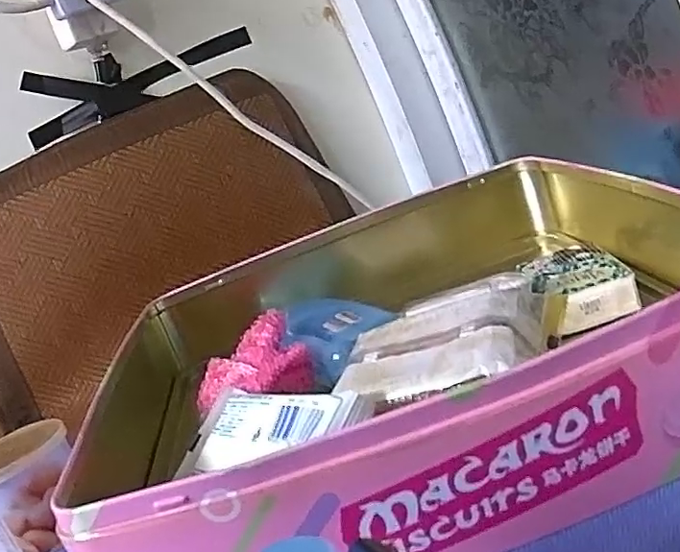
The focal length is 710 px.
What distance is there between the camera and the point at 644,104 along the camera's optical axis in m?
0.519

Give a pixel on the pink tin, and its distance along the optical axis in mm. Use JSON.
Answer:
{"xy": [507, 505], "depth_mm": 231}

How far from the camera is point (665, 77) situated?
1.601 ft

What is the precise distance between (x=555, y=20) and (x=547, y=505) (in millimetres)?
446

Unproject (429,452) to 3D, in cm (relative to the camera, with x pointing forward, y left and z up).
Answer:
(22.1, -3.0, -5.4)

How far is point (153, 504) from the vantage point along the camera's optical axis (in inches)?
8.59

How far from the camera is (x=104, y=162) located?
0.599 m

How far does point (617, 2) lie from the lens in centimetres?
49.0

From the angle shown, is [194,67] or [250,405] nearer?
[250,405]

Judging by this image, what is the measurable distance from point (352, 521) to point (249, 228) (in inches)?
17.87

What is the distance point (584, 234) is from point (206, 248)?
328 millimetres

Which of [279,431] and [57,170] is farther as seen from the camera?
[57,170]

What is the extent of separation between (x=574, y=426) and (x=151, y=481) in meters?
0.220

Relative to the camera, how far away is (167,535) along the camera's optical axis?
220mm

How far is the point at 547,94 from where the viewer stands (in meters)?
0.610

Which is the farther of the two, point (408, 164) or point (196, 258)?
point (408, 164)

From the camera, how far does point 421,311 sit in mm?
334

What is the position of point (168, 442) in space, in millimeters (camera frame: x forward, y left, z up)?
(405, 100, -97)
